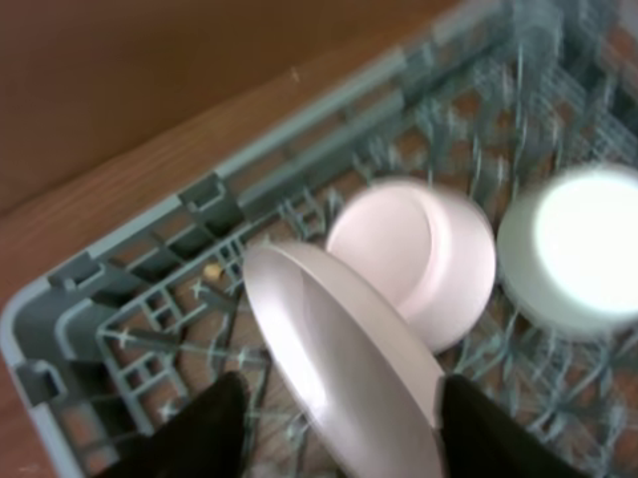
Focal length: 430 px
Give me the range from the camera to the point at [177, 363]. Measure in cm. Return JSON.
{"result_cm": 35.0}
I'd like the distance from the camera to the point at [351, 248]. Measure in cm. Return JSON.
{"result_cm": 28.5}
Quick one: depth of the point at [610, 156], in cm? Return JSON.
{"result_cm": 36.3}
Depth reading at the point at [77, 365], in cm? Return JSON.
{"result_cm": 30.8}
depth from camera for the point at [556, 376]
Measure in cm. Return JSON.
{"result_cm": 31.6}
Estimate depth: the point at [186, 345]. Measure in cm. Return JSON.
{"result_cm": 34.9}
